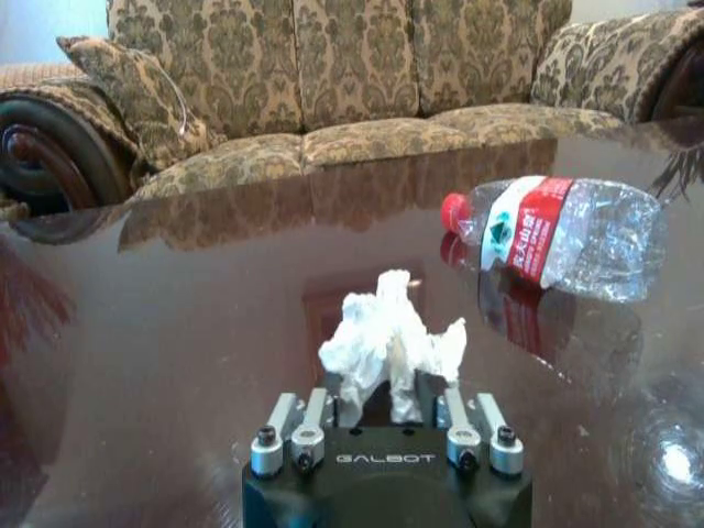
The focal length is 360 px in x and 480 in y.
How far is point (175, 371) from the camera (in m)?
0.265
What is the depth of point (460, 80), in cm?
162.1
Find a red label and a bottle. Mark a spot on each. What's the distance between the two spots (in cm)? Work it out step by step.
Red label: pixel (541, 206), depth ≈ 28.9 cm
Bottle: pixel (583, 237), depth ≈ 26.7 cm
Gap in the image plane ≈ 2.9 cm
Depth gap = 28.9 − 26.7 = 2.2 cm
Straight-line distance = √(gap in the image plane² + depth gap²) = √(2.9² + 2.2²) = 3.6 cm
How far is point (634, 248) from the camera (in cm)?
25.3
